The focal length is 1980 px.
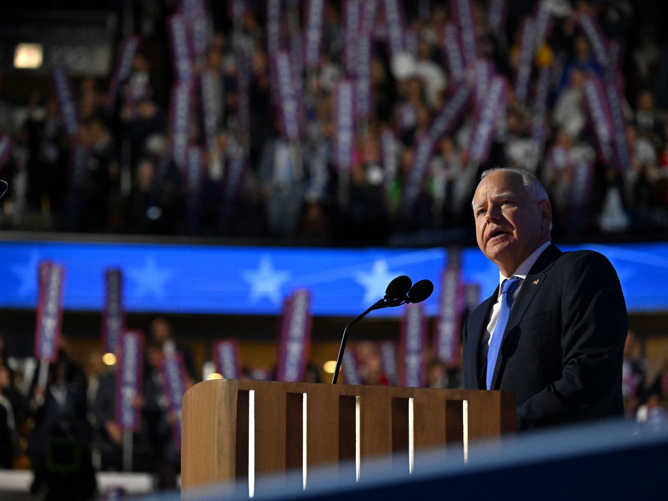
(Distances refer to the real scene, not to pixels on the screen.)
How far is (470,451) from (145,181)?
13.4 meters

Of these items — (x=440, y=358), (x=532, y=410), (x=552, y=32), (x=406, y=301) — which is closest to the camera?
(x=532, y=410)

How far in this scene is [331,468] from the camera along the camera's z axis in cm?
271

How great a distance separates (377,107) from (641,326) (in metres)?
3.67

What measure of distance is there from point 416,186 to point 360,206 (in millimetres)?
456

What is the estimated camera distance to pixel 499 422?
2.94 meters

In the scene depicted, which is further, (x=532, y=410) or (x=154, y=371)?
(x=154, y=371)

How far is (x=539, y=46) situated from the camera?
56.0 ft

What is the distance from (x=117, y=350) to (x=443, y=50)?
14.5 feet

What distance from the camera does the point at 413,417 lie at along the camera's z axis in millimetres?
3076

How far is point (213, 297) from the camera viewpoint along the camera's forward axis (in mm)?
14812

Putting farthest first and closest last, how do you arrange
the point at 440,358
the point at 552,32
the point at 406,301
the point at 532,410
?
the point at 552,32
the point at 440,358
the point at 406,301
the point at 532,410

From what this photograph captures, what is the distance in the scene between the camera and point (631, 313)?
46.1 ft

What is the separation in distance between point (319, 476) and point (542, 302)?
8.03 feet

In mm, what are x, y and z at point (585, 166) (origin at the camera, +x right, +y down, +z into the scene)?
(1845, -619, 14548)

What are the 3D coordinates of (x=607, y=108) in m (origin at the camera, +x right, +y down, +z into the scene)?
(2.11, -1.09, 15.28)

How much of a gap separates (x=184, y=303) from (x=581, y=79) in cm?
371

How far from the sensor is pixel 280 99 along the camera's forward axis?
53.3ft

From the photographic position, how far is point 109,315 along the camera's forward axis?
14561 millimetres

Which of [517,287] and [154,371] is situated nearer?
[517,287]

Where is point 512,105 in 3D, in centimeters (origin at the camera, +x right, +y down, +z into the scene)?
(142, -115, 1581)

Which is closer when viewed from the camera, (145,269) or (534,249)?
(534,249)

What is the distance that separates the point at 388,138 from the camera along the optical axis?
51.3 ft
